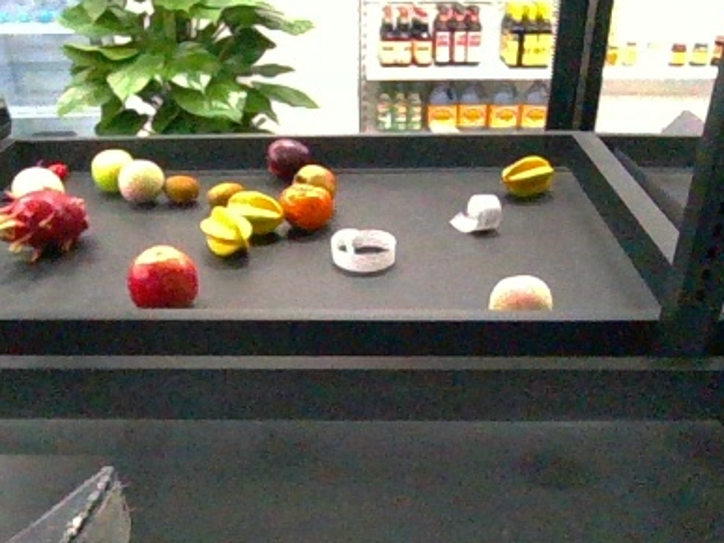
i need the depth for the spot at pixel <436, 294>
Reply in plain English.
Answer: Estimated at 104 centimeters.
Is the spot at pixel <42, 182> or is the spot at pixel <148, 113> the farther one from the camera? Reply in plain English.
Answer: The farther one is the spot at pixel <148, 113>.
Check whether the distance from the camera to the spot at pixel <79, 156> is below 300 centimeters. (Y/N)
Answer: Y
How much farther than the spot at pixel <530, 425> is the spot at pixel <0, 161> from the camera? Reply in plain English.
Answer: Around 59 centimeters, I think.
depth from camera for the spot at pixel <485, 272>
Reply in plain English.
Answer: 109 centimeters from the camera.
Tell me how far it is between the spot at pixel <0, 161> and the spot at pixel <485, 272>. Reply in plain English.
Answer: 92 centimeters or so.
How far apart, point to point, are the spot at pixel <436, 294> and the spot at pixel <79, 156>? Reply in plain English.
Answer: I get 82 centimeters.
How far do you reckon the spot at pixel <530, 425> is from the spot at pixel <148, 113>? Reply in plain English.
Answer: Looks like 179 centimeters.
